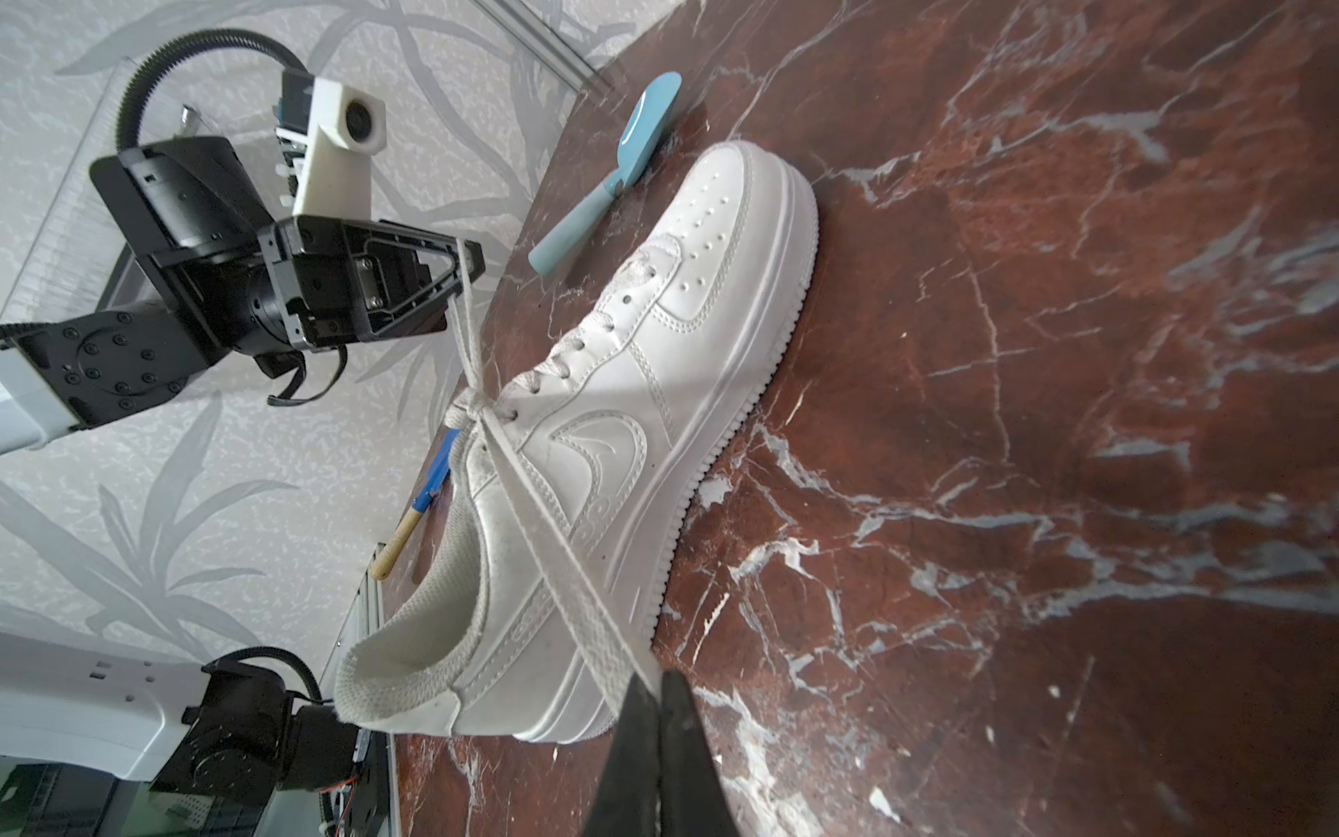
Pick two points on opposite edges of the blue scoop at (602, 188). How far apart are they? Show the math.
Actual size: about 19.9 cm
Edges: (542, 274), (681, 77)
Size in pixels = sqrt((681 - 542)^2 + (274 - 77)^2) = 241 px
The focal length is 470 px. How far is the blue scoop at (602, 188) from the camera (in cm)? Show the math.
Depth = focal length * actual size / size in pixels = 470 * 19.9 / 241 = 38.8 cm
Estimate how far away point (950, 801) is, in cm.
12.3
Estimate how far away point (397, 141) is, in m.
0.62
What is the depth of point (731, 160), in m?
0.21
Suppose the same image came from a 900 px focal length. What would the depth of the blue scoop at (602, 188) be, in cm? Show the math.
Depth = focal length * actual size / size in pixels = 900 * 19.9 / 241 = 74.3 cm
